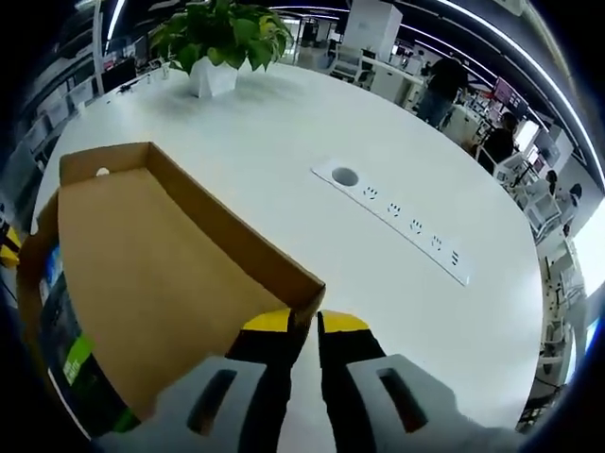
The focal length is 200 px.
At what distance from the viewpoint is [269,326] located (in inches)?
3.51

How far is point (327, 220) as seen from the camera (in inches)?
9.39

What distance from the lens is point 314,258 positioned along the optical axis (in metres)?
0.21

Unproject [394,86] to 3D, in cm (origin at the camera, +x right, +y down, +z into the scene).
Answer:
(125.9, -189.0, 205.4)

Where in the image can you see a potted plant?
[222, 38]

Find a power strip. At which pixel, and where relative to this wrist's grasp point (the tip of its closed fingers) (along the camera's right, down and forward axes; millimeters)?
(397, 218), offset (122, -62, 133)

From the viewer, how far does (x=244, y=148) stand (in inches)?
11.71

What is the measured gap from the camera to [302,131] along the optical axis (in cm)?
35.2

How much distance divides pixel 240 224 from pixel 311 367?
0.463 ft

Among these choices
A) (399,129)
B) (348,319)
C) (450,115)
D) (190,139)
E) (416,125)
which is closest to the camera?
(348,319)

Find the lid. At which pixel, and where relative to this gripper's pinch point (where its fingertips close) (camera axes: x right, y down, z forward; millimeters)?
(143, 274), offset (-150, -11, 0)

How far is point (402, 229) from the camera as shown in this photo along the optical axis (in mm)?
249

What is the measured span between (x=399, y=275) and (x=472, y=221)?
255 mm

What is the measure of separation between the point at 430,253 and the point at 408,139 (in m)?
0.34

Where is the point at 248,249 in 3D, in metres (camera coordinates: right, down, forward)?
(-0.047, 0.022, 0.163)

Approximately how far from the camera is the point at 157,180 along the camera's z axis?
20.9 cm

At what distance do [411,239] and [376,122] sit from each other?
1.182ft

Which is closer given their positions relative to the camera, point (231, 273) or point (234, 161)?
point (231, 273)

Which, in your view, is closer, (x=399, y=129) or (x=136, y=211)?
(x=136, y=211)

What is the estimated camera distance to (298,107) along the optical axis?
0.42 meters
